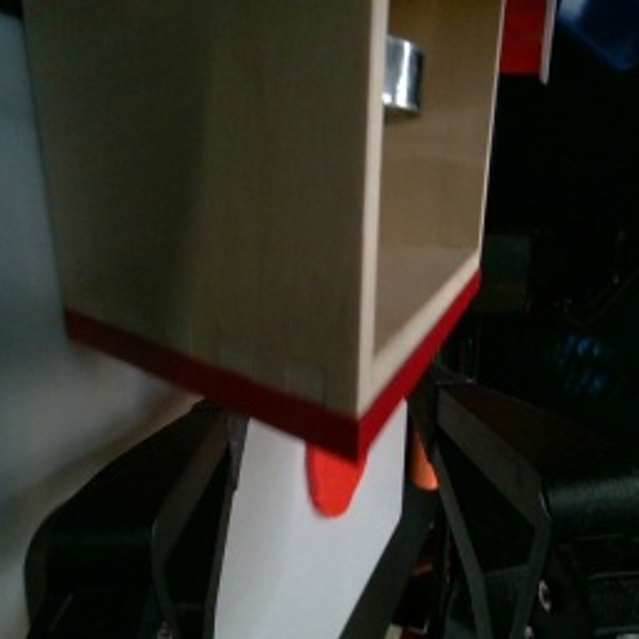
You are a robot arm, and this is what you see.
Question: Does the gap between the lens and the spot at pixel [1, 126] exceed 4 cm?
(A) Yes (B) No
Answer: A

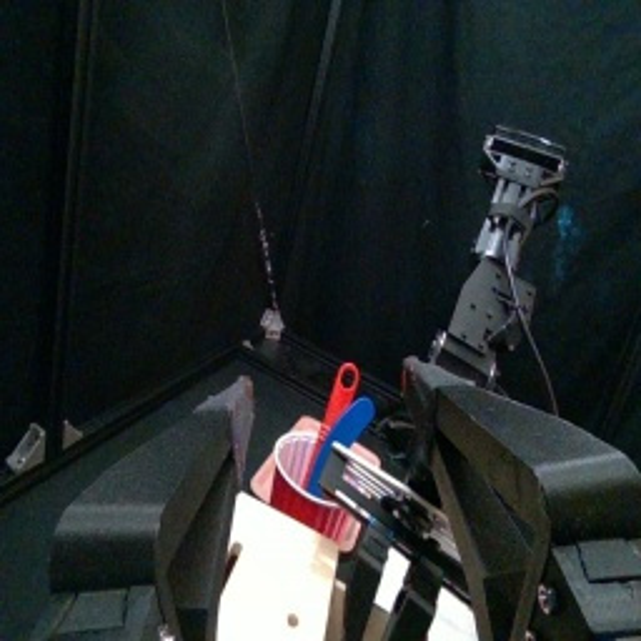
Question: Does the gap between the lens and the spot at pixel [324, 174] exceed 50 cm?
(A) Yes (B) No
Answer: A

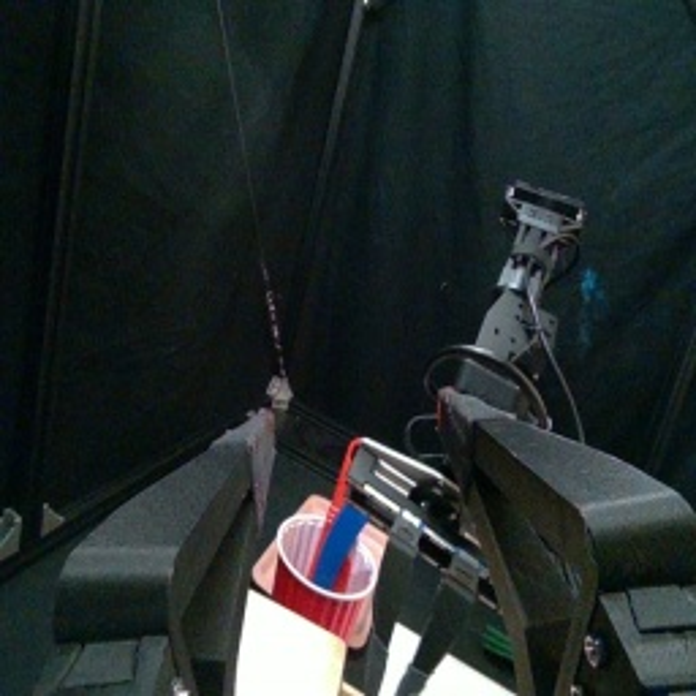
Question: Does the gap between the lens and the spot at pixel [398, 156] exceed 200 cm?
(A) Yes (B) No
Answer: B

